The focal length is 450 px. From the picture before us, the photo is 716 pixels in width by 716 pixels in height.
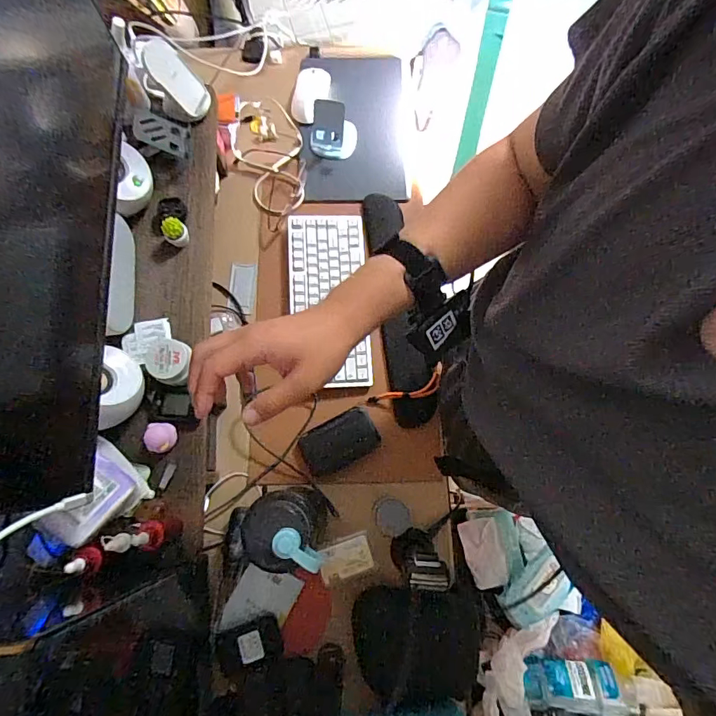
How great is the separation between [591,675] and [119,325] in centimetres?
95.7

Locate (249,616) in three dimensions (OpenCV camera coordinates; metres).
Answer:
(-0.159, 0.377, 0.659)

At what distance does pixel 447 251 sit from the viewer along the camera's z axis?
1.324 ft

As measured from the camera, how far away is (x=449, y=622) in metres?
0.840

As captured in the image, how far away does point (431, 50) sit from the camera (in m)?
1.084

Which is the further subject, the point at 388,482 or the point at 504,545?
the point at 504,545

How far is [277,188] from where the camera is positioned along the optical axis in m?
0.865

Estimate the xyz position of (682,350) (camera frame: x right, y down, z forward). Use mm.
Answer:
(158, -4, 220)

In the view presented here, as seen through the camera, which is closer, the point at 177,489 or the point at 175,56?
the point at 177,489

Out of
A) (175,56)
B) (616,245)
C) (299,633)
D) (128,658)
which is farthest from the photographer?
(175,56)

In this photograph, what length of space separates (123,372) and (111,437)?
10.7 centimetres

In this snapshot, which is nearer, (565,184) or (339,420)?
(565,184)

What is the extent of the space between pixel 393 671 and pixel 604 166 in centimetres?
85.7

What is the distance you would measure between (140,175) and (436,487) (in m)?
0.663

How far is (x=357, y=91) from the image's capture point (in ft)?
3.131

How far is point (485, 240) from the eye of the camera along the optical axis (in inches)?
15.85

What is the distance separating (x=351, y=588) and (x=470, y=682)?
32.5cm

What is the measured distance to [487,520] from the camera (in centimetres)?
89.2

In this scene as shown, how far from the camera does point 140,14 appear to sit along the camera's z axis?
86.5cm

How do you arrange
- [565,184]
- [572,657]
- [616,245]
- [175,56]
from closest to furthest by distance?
1. [616,245]
2. [565,184]
3. [175,56]
4. [572,657]

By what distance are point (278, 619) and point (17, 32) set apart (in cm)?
124.1

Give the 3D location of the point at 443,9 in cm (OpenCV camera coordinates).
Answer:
(21.2, -86.5, 112.0)

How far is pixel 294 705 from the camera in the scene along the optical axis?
60.3 centimetres
